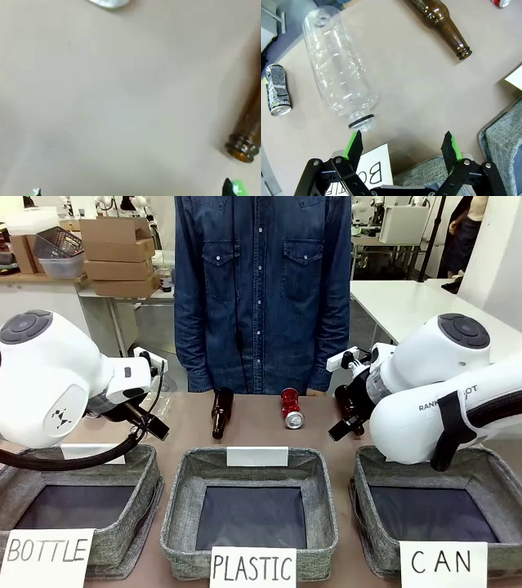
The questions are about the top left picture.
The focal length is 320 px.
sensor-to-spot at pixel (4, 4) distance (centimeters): 25.5
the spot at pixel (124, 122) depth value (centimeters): 25.5
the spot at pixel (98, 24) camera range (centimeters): 26.4
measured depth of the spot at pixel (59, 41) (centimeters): 25.7
